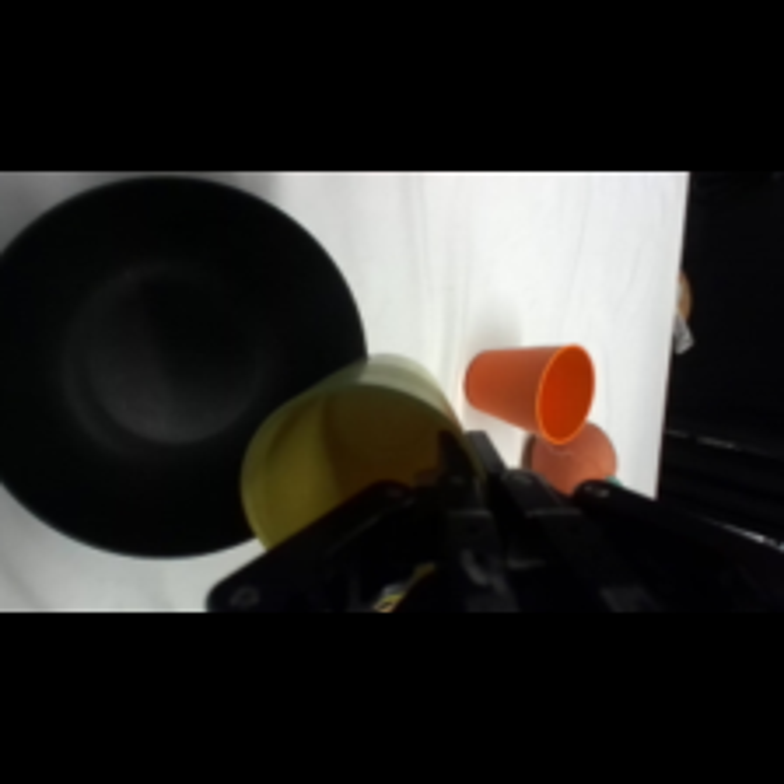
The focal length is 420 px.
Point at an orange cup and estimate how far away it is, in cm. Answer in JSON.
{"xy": [526, 400], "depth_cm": 34.0}
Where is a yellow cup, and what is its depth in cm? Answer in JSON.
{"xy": [376, 421], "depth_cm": 20.5}
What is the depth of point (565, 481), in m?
0.445
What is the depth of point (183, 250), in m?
0.227
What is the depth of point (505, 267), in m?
0.411
